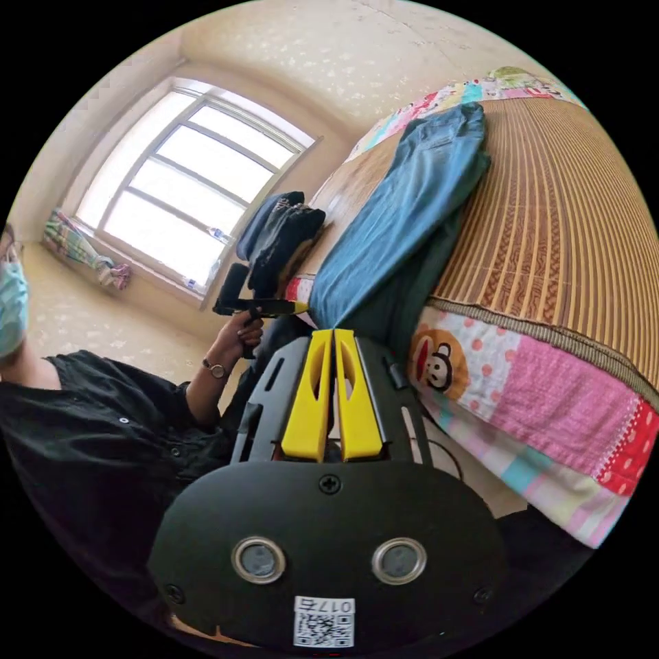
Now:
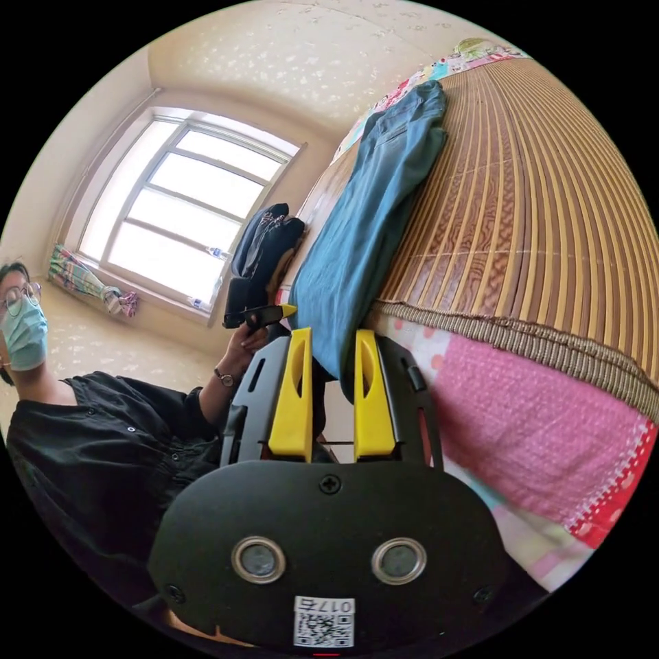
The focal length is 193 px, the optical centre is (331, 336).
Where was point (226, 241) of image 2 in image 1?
[229, 224]
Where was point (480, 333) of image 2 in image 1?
[544, 335]
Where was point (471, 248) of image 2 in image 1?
[530, 272]
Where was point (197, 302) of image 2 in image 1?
[191, 283]
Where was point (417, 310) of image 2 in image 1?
[491, 313]
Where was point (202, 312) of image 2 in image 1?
[196, 294]
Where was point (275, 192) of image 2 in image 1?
[285, 181]
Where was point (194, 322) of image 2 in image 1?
[186, 303]
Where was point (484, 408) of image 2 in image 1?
[545, 390]
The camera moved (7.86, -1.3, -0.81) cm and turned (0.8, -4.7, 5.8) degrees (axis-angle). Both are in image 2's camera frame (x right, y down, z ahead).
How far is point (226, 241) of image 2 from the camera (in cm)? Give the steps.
In image 1: (229, 224)
Lens distortion: too large to triangulate
Estimated depth ~ 154.0 cm
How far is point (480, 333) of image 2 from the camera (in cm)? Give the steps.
In image 1: (544, 335)
Lens distortion: too large to triangulate
Estimated depth ~ 8.0 cm
